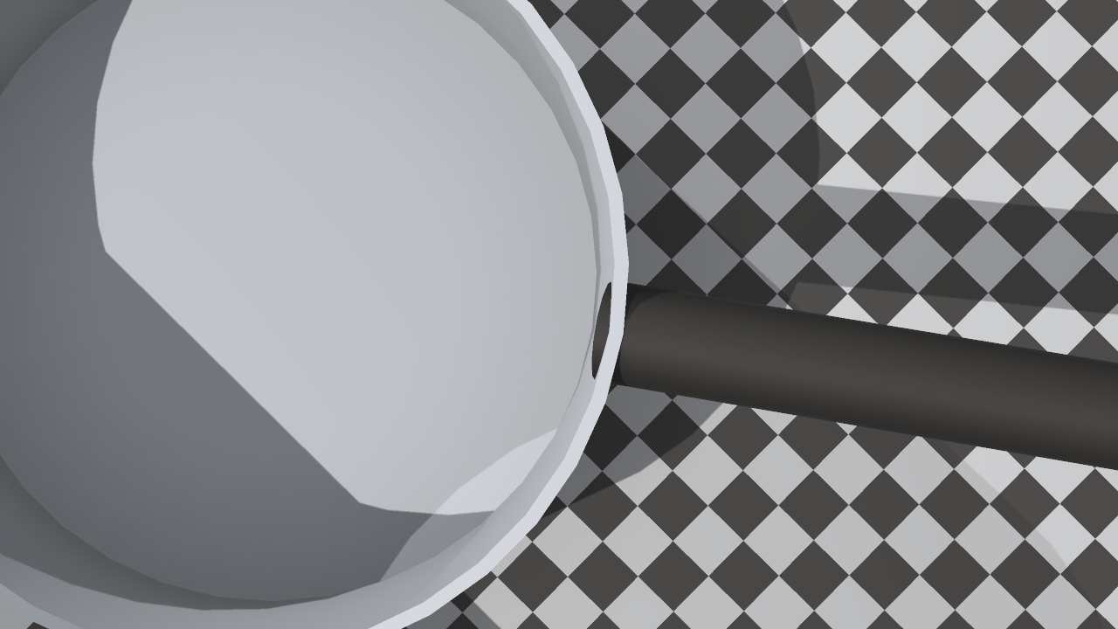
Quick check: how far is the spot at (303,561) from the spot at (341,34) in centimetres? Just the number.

12.9

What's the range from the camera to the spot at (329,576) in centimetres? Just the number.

66.9

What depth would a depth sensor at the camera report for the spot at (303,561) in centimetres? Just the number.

66.9

